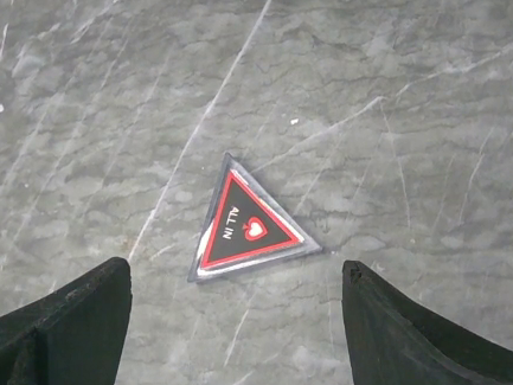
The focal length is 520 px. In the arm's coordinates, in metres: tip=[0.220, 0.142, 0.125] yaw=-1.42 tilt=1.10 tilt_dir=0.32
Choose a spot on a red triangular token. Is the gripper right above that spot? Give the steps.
Red triangular token: at (249, 230)
Where the gripper would land: (317, 288)
Gap right in the image ≈ -0.034 m
Gap up in the image ≈ 0.030 m
Image right, in the arm's axes = (cos(yaw), sin(yaw)) = (cos(-1.42), sin(-1.42)) = (0.150, -0.989)
Image up, in the arm's axes = (-sin(yaw), cos(yaw)) = (0.989, 0.150)
Move = gap right × image right + gap up × image up = -0.034 × (0.150, -0.989) + 0.030 × (0.989, 0.150) = (0.025, 0.038) m
New position = tip + move = (0.220, 0.142) + (0.025, 0.038) = (0.245, 0.180) m
Length of the move = √(0.025² + 0.038²) = 0.045 m
Lined up (within 0.02 m)? 0.045 ≥ 0.02, so no
